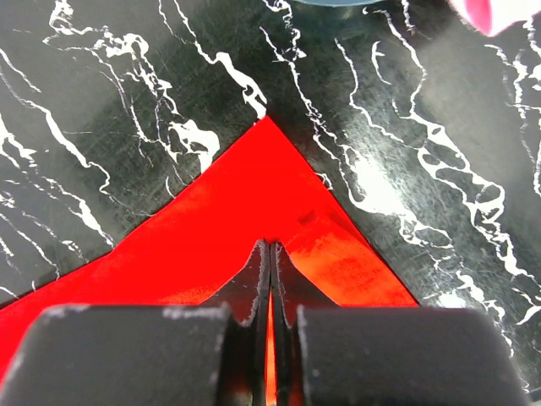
Depth to pixel column 6, row 156, please. Give it in cm.
~27.2 centimeters
What's the 3D distance pixel column 188, row 13 to pixel column 254, row 222, in cm?
~15.1 centimeters
From where this photo was taken, how far away is pixel column 51, row 182, in cm?
~27.5 centimeters
What's the z-distance of pixel column 118, row 46 from the camera, in cm?
~22.8 centimeters
Pixel column 199, row 233 or pixel column 188, row 13: which one is nearer the camera?
pixel column 188, row 13
Camera-to-pixel column 518, row 222 range, in cm?
~23.9 centimeters
